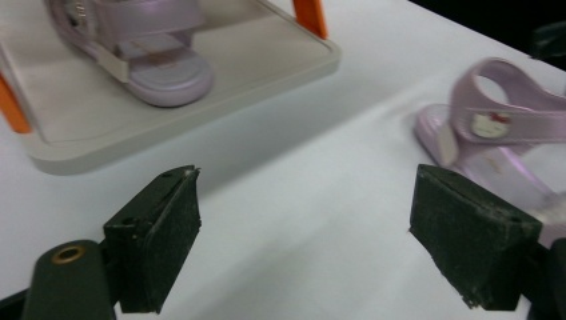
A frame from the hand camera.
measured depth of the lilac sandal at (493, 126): 15 centimetres
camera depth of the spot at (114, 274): 6 centimetres
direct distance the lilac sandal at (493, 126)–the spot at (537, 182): 7 centimetres
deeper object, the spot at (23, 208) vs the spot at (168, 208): the spot at (23, 208)
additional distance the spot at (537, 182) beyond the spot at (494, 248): 12 centimetres
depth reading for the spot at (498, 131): 15 centimetres
